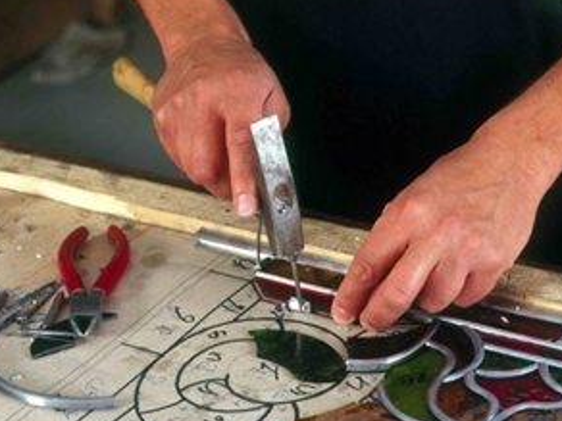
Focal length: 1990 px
**What's the depth of the metal tool located at column 278, row 200 in this frame?
(A) 3.0 m
(B) 1.4 m
(C) 2.0 m**
(B)

**What distance separates the red handled pliers located at column 102, row 285 from the camera?
(A) 0.8 m
(B) 1.4 m
(C) 0.5 m
(D) 2.6 m**
(B)

